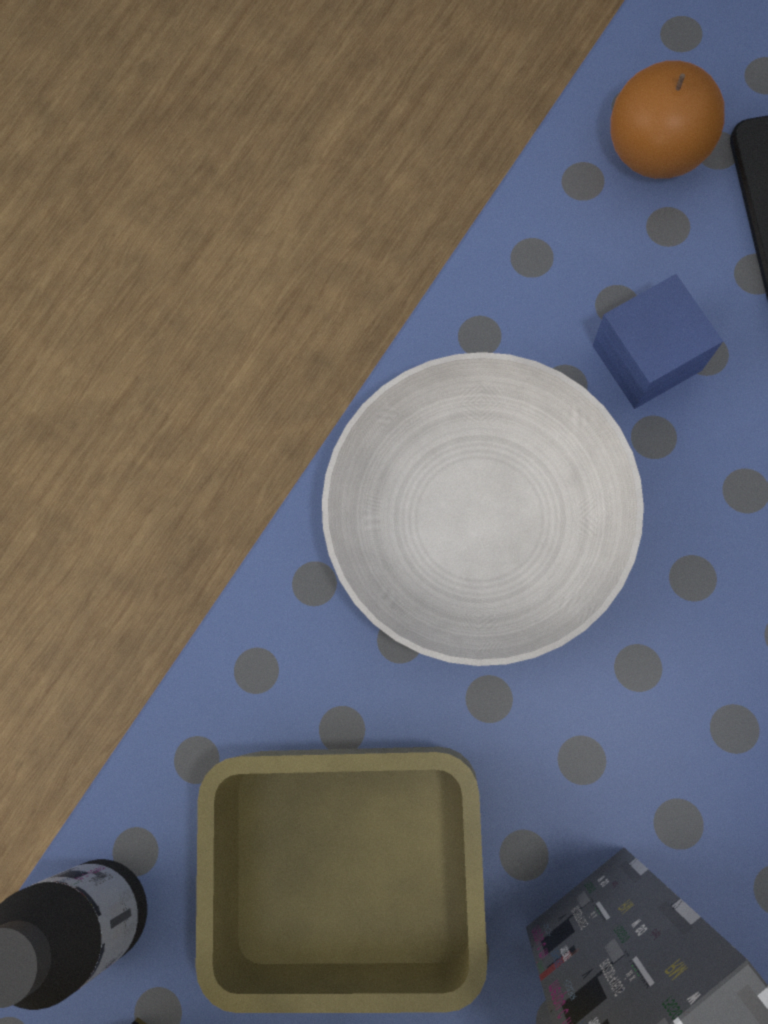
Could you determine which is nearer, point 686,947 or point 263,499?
point 686,947

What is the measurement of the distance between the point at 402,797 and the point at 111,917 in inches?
5.81

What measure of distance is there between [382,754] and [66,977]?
6.39 inches

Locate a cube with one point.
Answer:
[655, 341]

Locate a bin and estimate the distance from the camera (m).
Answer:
(340, 882), 0.467 m

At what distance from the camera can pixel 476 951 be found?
411 mm

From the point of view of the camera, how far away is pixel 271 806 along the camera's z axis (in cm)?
47.7

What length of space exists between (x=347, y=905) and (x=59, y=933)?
139 millimetres

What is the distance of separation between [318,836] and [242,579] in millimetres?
139

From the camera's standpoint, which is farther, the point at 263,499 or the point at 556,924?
the point at 263,499

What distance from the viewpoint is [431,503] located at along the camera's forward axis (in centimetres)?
50.1

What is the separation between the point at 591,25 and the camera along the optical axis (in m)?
1.541

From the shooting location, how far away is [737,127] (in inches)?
20.66

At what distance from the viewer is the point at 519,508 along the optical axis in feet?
1.628

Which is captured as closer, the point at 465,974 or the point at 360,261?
the point at 465,974

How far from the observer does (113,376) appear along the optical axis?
1487mm

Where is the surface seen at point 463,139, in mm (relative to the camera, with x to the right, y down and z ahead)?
(129, -605, 1519)

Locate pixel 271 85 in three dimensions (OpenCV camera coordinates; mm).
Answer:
(-189, -716, 1568)

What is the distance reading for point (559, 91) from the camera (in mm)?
1522
